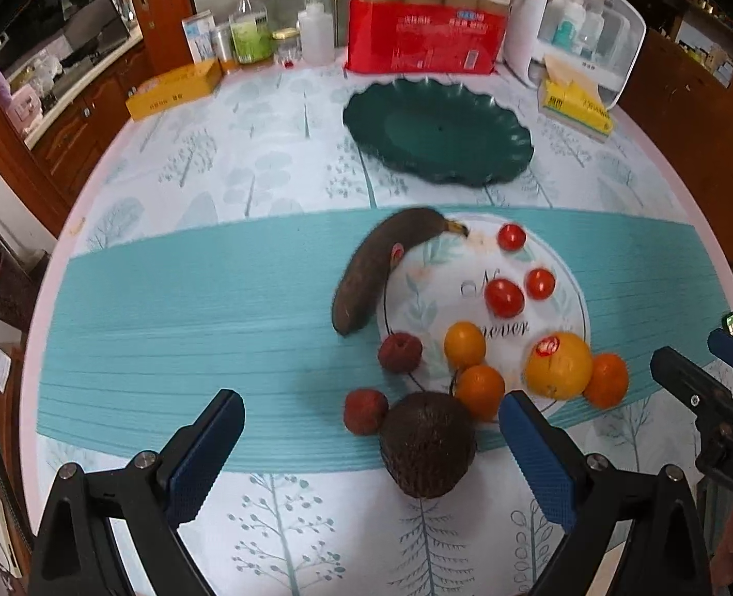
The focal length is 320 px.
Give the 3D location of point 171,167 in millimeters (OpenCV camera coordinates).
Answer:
(-261, -176, 342)

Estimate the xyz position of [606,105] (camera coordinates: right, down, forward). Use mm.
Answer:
(518, -422, 442)

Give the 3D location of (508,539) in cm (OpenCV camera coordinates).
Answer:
(10.6, 18.0, 16.9)

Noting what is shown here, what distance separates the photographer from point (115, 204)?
318mm

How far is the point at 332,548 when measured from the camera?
0.17m

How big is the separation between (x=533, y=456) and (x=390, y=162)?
289 millimetres

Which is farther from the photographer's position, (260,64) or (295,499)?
(260,64)

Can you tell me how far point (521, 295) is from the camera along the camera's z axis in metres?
0.23

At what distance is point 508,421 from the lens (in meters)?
0.10

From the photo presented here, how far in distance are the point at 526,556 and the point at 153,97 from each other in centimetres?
80.6

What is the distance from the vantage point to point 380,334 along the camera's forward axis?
0.24m

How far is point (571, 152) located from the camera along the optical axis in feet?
1.21

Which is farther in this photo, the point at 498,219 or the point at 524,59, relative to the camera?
the point at 524,59

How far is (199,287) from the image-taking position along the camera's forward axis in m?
0.26

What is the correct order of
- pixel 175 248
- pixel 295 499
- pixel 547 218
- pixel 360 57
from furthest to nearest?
pixel 360 57
pixel 547 218
pixel 175 248
pixel 295 499

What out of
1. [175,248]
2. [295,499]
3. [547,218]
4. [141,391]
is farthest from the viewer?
[547,218]

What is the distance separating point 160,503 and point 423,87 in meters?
0.52

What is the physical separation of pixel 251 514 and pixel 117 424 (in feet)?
0.48

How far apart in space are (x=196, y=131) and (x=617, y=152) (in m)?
0.70

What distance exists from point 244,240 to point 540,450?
28.5cm

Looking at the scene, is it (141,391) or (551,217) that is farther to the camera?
(551,217)

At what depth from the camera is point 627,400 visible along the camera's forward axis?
8.37 inches

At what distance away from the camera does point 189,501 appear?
0.07m
